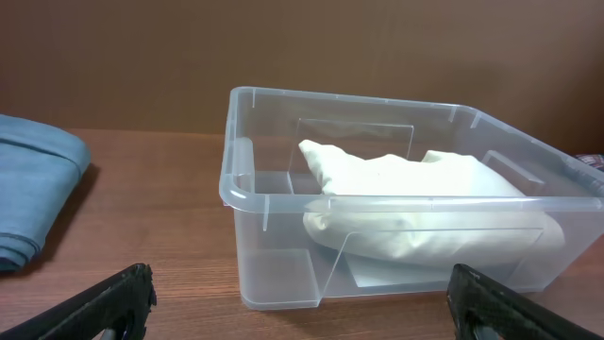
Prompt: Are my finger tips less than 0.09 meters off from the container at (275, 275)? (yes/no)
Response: no

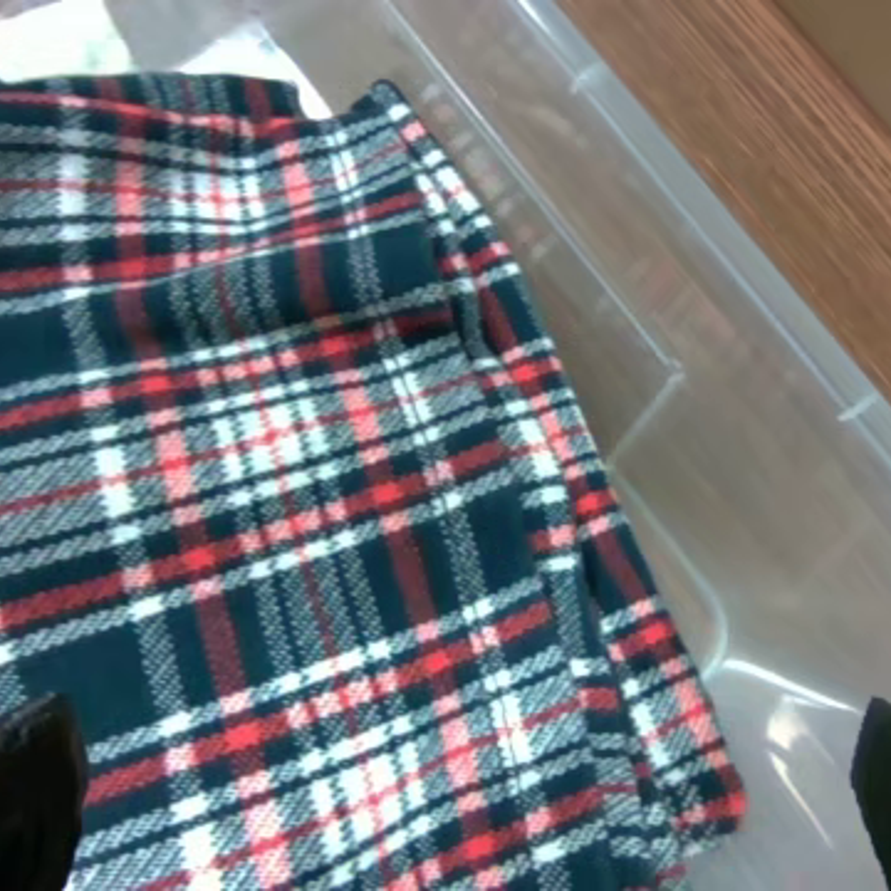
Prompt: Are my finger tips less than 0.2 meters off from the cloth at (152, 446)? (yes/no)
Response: yes

